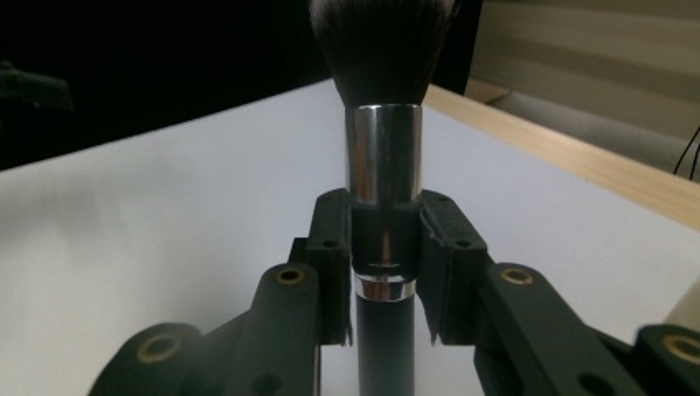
What distance is there between the spot at pixel (428, 42) and the brush at (383, 155), in cm? Say it as you would aloud.

Three centimetres.

Is the spot at pixel (634, 28) at a shallower depth than the brush at (383, 155)? Write 1 for yes and 0 for no.

0

Need the farther of the spot at pixel (428, 42) and the spot at pixel (501, 47) from the camera.

The spot at pixel (501, 47).

Of the spot at pixel (669, 88) and the spot at pixel (641, 248), which one is farther from the camera?

The spot at pixel (669, 88).

Check whether the distance from the camera to the spot at pixel (535, 17) is below 300 centimetres. Write 1 for yes and 0 for no.

1

distance camera the spot at pixel (372, 271)
Report lengths in cm. Say it as you would aloud.

Nine centimetres.

